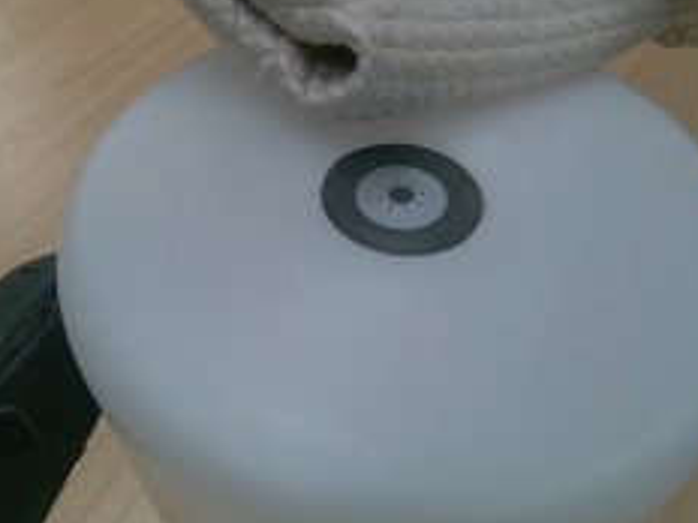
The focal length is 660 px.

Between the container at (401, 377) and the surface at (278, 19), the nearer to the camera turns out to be the container at (401, 377).
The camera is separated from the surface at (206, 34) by 313 millimeters.
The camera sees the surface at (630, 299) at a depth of 64 millimeters.
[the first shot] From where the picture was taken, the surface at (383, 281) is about 62 millimeters away.
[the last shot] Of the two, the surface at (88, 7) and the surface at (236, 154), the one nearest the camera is the surface at (236, 154).
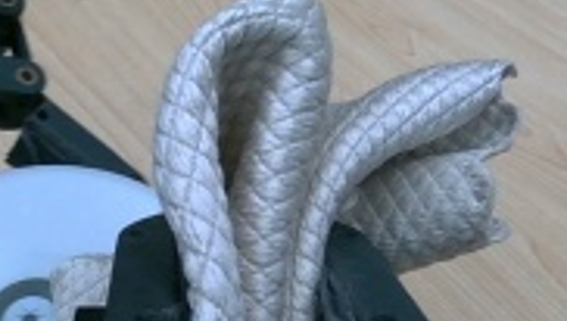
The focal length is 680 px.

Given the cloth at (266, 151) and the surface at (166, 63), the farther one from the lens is the surface at (166, 63).
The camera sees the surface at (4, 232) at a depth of 133 millimeters.
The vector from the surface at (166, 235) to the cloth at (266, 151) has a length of 18 millimeters.
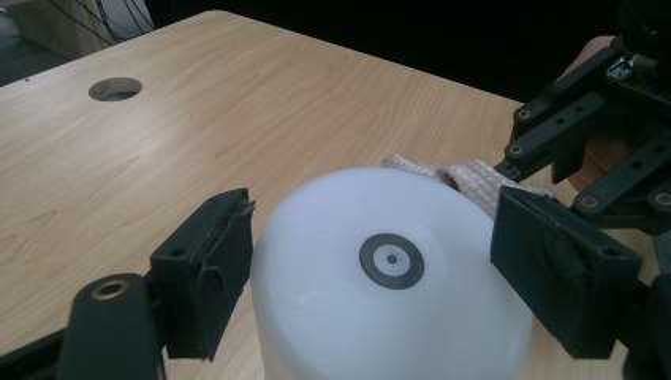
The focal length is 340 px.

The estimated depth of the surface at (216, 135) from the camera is 320 millimeters.
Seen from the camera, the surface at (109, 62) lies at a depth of 393 millimeters.
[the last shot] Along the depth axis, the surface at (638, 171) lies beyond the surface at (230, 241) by 54 millimeters.
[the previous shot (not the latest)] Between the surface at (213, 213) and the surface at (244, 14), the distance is 25 millimeters.
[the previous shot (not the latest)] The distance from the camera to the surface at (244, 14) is 85 millimeters.
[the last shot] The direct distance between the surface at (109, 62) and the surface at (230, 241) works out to 424 millimeters.
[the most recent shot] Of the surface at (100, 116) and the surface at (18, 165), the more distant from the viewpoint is the surface at (100, 116).
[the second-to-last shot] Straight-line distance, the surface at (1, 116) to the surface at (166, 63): 199 millimeters.
